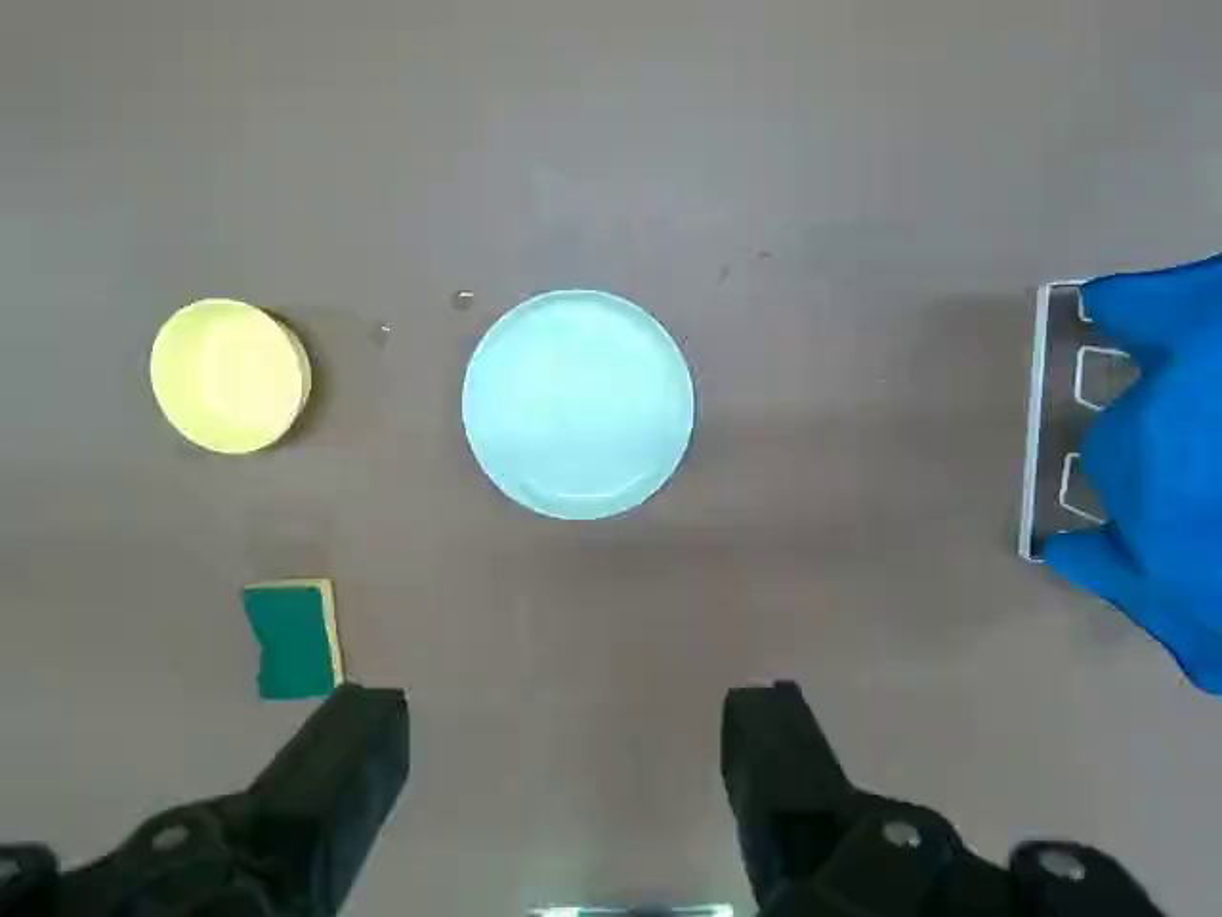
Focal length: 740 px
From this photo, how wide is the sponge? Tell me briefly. Around 71 millimeters, I'd say.
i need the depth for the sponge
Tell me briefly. Close to 647 millimeters.
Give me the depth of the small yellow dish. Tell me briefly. 601 millimeters from the camera.
